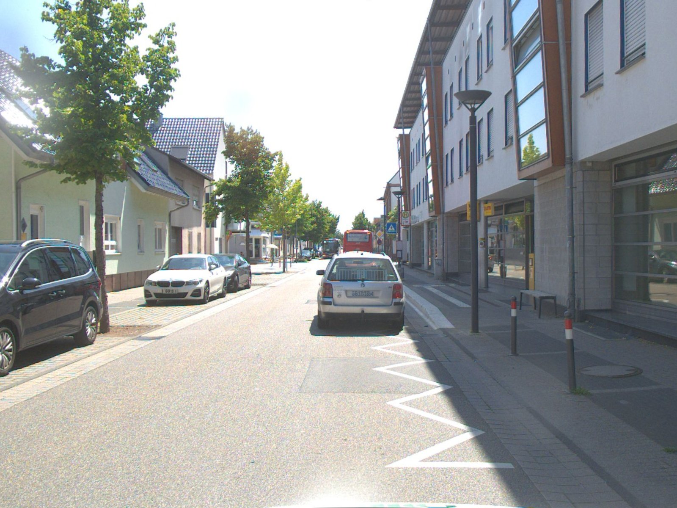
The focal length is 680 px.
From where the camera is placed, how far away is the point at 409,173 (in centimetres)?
5338

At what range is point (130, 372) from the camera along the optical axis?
361 inches

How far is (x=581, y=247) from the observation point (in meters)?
13.3

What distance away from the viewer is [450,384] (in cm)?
798

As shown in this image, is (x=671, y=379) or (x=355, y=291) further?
(x=355, y=291)

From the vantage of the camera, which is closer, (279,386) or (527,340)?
(279,386)

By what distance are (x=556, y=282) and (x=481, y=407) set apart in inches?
343

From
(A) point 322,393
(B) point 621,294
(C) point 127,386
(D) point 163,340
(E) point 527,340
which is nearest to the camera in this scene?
(A) point 322,393

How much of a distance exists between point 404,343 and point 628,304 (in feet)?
15.0

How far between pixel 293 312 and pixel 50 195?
8.97 m

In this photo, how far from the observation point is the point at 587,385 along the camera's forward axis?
7.59 m

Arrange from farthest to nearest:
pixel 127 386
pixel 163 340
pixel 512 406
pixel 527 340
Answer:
pixel 163 340, pixel 527 340, pixel 127 386, pixel 512 406

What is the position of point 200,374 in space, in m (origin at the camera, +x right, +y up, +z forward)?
(-1.75, -1.46, 8.76)

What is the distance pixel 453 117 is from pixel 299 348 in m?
21.3

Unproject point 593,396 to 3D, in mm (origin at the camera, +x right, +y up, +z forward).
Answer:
(2671, -1420, 7063)

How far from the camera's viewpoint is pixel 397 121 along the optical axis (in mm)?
59712

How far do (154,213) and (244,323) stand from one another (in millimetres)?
19253

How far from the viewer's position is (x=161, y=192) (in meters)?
30.4

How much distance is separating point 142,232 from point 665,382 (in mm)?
26550

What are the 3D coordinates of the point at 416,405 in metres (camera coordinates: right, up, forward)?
(0.79, -1.47, 6.93)

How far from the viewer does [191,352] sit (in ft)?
35.5

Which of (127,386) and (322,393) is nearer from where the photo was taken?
(322,393)

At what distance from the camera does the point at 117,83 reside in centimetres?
1328
